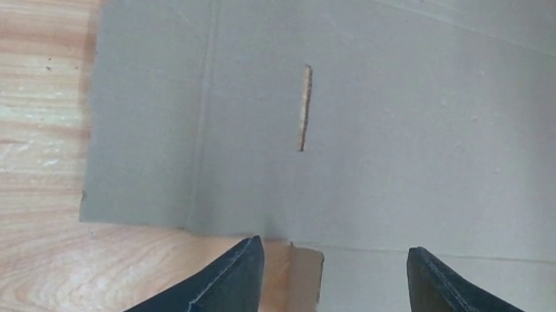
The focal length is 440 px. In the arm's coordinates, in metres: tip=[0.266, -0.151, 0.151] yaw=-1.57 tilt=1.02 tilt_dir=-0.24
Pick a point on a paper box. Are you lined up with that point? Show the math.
Paper box: at (418, 128)
Where the gripper would land if it went straight down: (255, 247)
Error right in the picture ≈ 0.118 m
Error up in the picture ≈ 0.090 m
Picture right, in the arm's axes = (cos(yaw), sin(yaw)) = (cos(-1.57), sin(-1.57)) = (0.001, -1.000)
Picture up, in the arm's axes = (-sin(yaw), cos(yaw)) = (1.000, 0.001)
Move = error right × picture right + error up × picture up = 0.118 × (0.001, -1.000) + 0.090 × (1.000, 0.001) = (0.090, -0.118) m
Goal = tip + move = (0.266, -0.151) + (0.090, -0.118) = (0.356, -0.269) m
Distance to move = √(0.090² + (-0.118)²) = 0.148 m
Lined up (within 0.02 m)? 0.148 ≥ 0.02, so no
